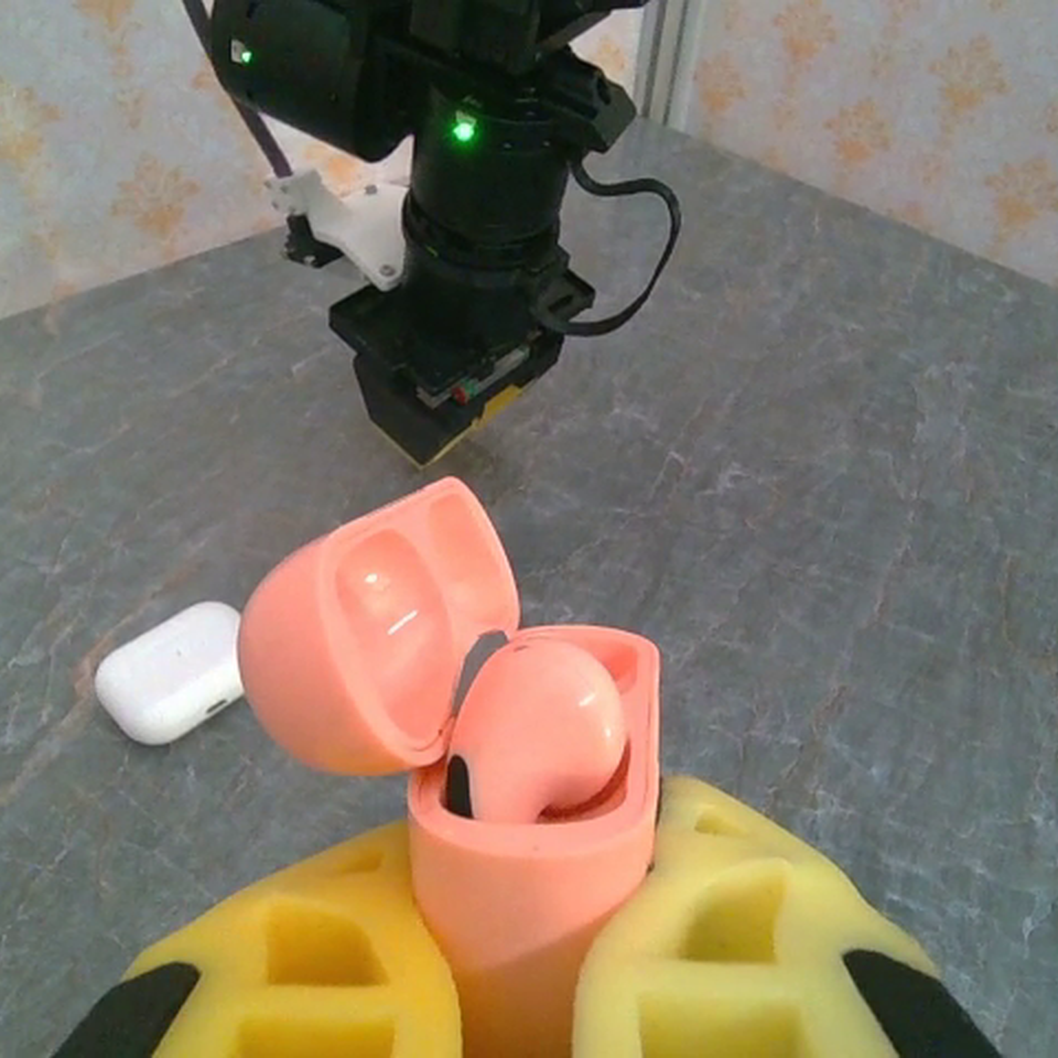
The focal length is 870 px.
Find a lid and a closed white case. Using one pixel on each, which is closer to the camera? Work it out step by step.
Lid: pixel (380, 629), depth ≈ 8.0 cm
Closed white case: pixel (173, 673), depth ≈ 32.1 cm
Depths: 8.0 < 32.1
Closer: lid
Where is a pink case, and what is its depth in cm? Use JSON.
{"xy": [527, 871], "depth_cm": 6.4}
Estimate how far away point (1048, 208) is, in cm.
63.5
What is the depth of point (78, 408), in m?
0.455
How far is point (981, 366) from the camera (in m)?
0.534
